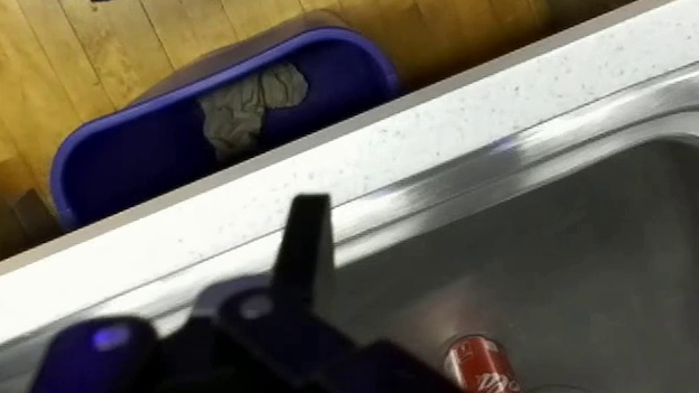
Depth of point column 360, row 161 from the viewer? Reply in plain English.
From the viewpoint of this photo, point column 360, row 161 is 48.4 cm away.
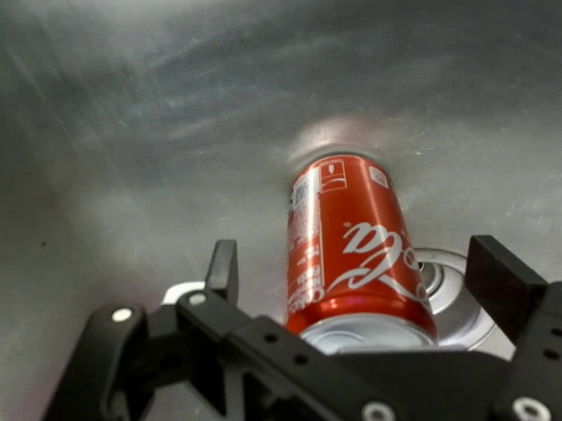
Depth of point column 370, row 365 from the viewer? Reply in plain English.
From the viewpoint of this photo, point column 370, row 365 is 9.2 cm away.
